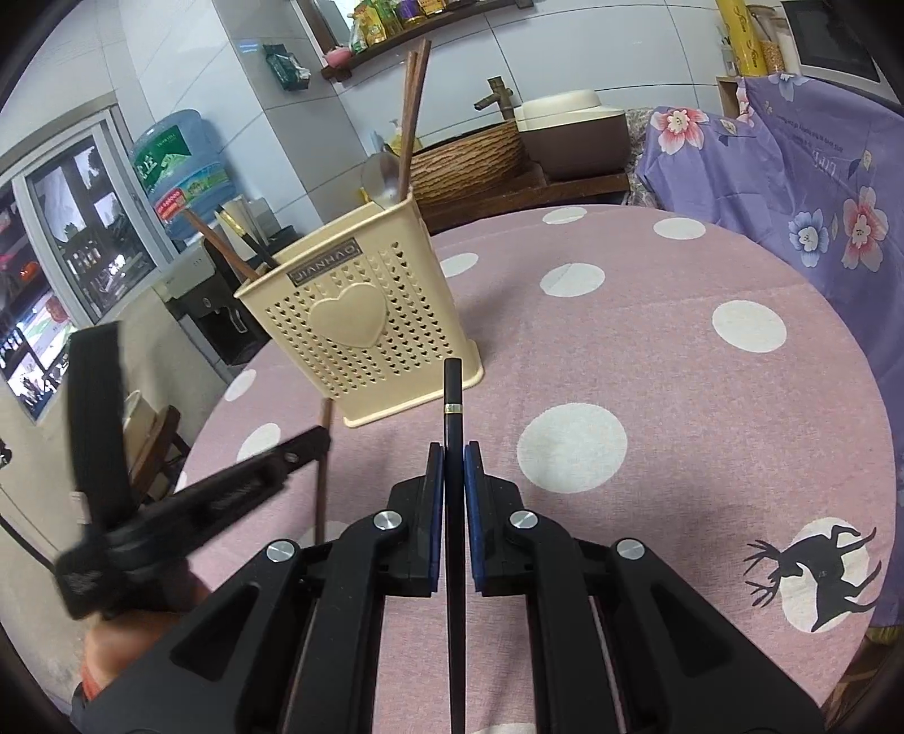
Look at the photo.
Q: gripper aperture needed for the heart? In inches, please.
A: 2.0 inches
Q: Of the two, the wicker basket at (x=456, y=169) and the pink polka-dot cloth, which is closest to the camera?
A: The pink polka-dot cloth
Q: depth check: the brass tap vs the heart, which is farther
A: The brass tap
